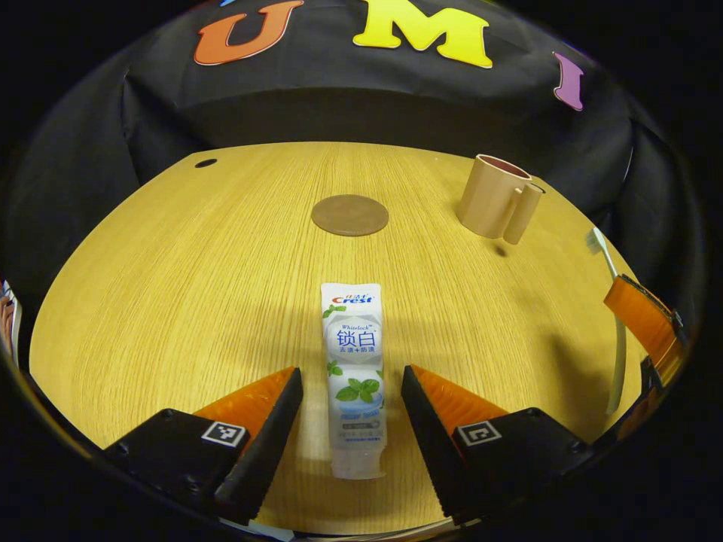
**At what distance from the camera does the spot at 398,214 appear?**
about 279 millimeters

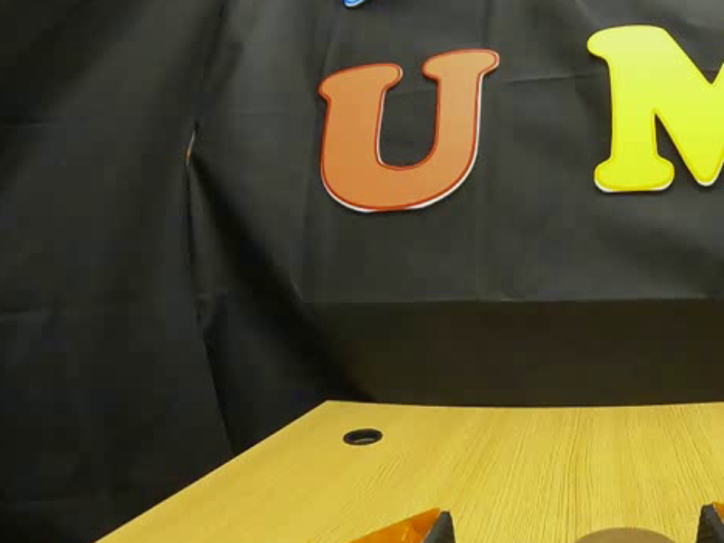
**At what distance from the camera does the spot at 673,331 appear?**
about 559 millimeters

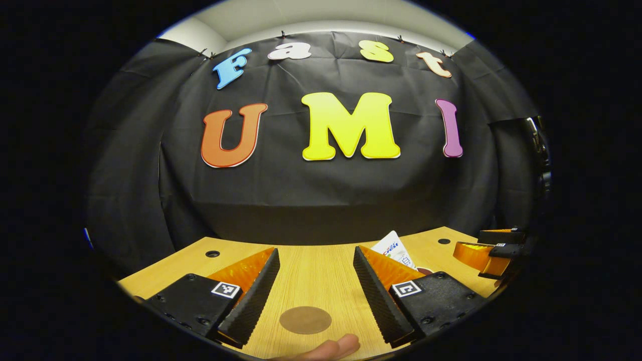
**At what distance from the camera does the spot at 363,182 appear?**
about 527 millimeters

